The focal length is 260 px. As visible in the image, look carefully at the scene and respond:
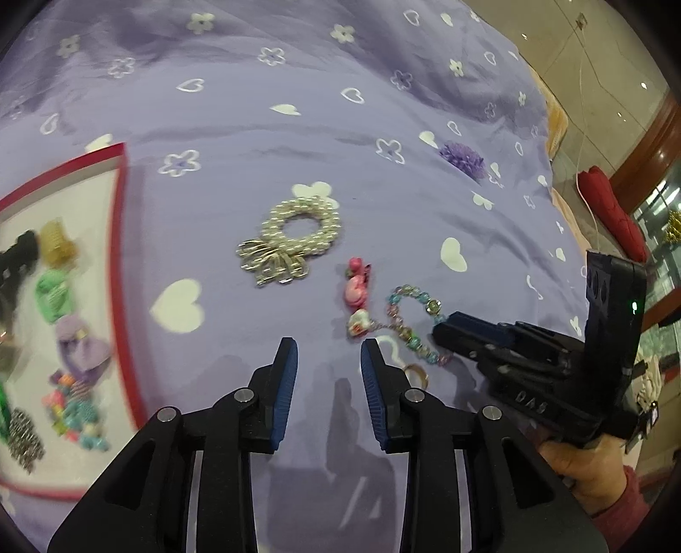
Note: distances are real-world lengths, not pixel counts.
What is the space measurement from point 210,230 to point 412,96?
1.507ft

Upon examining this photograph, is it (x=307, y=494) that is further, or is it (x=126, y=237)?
(x=126, y=237)

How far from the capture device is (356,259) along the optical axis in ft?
0.628

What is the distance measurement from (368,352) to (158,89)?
0.398 meters

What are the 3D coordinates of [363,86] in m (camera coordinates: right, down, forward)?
(0.060, -0.331, 0.356)

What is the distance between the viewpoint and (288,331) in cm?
16.4

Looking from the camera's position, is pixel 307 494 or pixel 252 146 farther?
pixel 252 146

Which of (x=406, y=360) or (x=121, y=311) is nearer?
(x=121, y=311)

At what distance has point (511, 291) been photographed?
0.803ft

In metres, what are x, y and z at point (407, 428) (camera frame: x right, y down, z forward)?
(0.024, 0.046, 0.069)

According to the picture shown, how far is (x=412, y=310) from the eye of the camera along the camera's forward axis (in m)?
0.198

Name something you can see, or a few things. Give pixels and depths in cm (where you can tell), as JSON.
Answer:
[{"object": "colourful bead bracelet", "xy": [407, 332]}, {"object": "red-rimmed tray", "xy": [116, 221], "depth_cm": 14.9}, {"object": "pearl bracelet", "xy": [294, 238]}, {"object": "pink hair clip", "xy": [357, 285], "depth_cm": 18.2}, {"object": "purple fluffy hair tie", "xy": [461, 157]}, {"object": "gold ring", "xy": [415, 374]}]

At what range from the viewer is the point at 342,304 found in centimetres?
18.5

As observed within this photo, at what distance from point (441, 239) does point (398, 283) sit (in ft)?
0.276

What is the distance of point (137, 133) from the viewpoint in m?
0.212

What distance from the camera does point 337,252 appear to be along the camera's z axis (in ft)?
0.675

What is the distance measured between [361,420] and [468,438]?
0.307ft

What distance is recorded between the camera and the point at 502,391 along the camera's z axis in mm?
113
